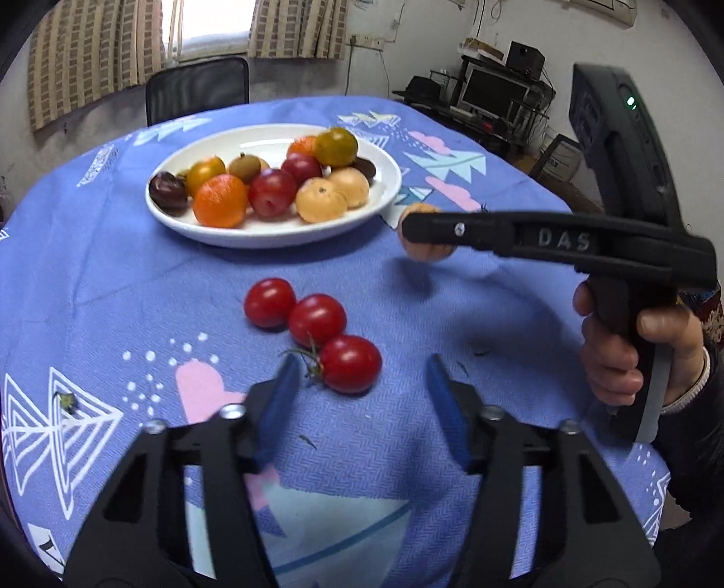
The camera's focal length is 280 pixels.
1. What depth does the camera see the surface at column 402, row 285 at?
~20.1 cm.
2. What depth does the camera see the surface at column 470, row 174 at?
~37.6 cm.
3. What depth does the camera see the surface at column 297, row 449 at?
~11.6 cm.
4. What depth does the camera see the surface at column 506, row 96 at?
~119.5 cm.
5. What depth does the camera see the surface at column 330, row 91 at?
~122.6 cm.
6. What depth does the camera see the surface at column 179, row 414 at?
~11.3 cm.
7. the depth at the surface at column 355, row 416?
~13.4 cm.
